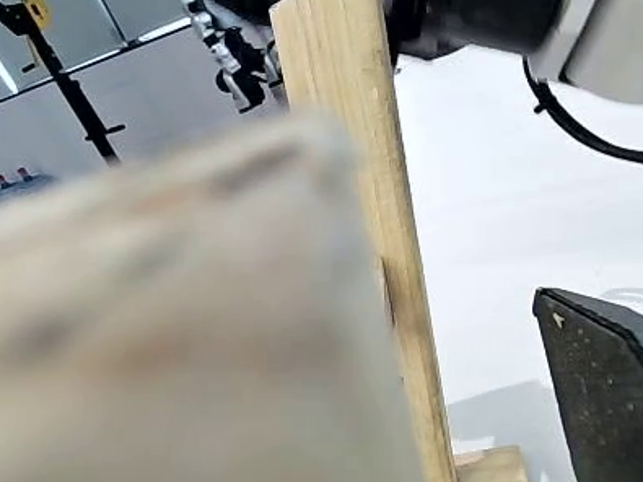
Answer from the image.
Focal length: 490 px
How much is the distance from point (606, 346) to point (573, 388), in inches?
approximately 0.6 inches

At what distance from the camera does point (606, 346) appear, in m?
approximately 0.069 metres

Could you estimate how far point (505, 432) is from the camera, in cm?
approximately 25.7 centimetres

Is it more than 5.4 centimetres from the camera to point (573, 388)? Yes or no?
yes

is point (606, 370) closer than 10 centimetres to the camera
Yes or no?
yes

